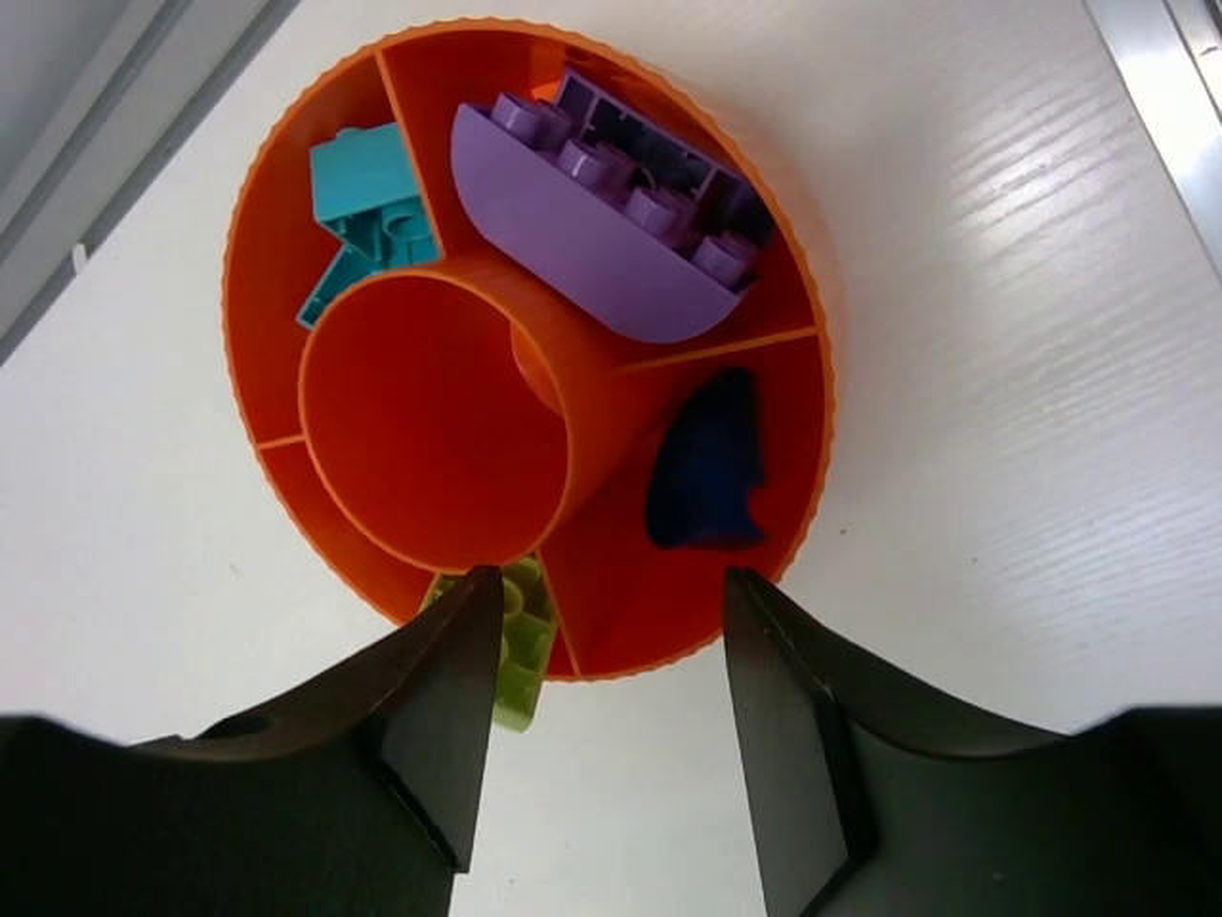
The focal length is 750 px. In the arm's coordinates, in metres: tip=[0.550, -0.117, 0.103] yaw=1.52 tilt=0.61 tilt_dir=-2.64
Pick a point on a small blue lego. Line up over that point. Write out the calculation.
Small blue lego: at (363, 180)
Going straight down, the gripper lands at: (678, 490)
Gap right in the image ≈ -0.068 m
Gap up in the image ≈ 0.075 m
Image right, in the arm's axes = (cos(yaw), sin(yaw)) = (cos(1.52), sin(1.52)) = (0.051, 0.999)
Image up, in the arm's axes = (-sin(yaw), cos(yaw)) = (-0.999, 0.051)
Move = gap right · image right + gap up · image up = -0.068 · (0.051, 0.999) + 0.075 · (-0.999, 0.051) = (-0.078, -0.064) m
Target = tip + move = (0.550, -0.117) + (-0.078, -0.064) = (0.472, -0.181) m
Length of the move = √((-0.078)² + (-0.064)²) = 0.101 m
Lined up before moving (within 0.02 m)? 0.101 ≥ 0.02, so no
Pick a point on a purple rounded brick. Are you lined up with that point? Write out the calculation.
Purple rounded brick: at (516, 113)
Going straight down, the gripper lands at: (678, 490)
Gap right in the image ≈ -0.022 m
Gap up in the image ≈ 0.085 m
Image right, in the arm's axes = (cos(yaw), sin(yaw)) = (cos(1.52), sin(1.52)) = (0.051, 0.999)
Image up, in the arm's axes = (-sin(yaw), cos(yaw)) = (-0.999, 0.051)
Move = gap right · image right + gap up · image up = -0.022 · (0.051, 0.999) + 0.085 · (-0.999, 0.051) = (-0.086, -0.018) m
Target = tip + move = (0.550, -0.117) + (-0.086, -0.018) = (0.464, -0.135) m
Length of the move = √((-0.086)² + (-0.018)²) = 0.088 m
Lined up (within 0.02 m)? 0.088 ≥ 0.02, so no
